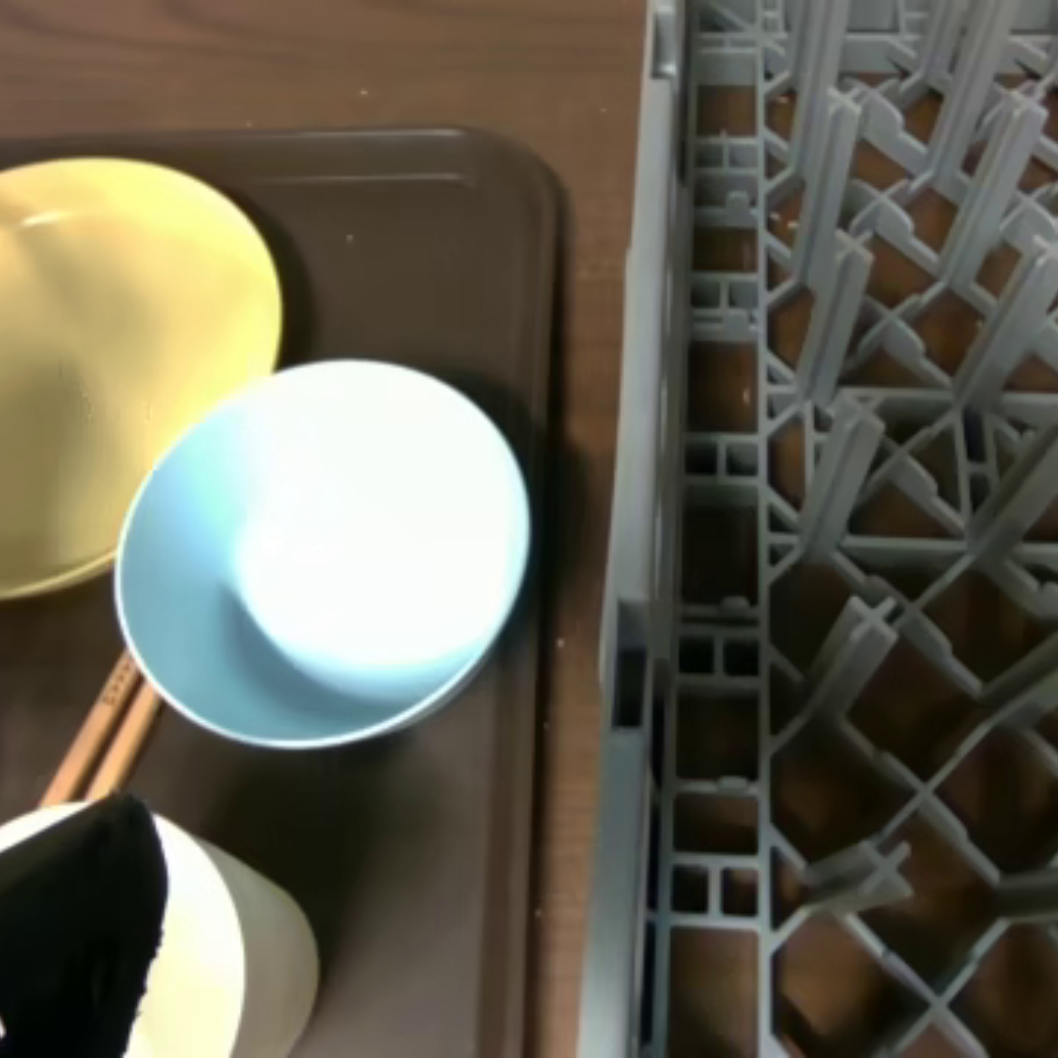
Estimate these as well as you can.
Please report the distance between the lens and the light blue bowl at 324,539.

It's roughly 31.3 cm from the lens.

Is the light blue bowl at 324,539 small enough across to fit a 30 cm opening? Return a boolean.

true

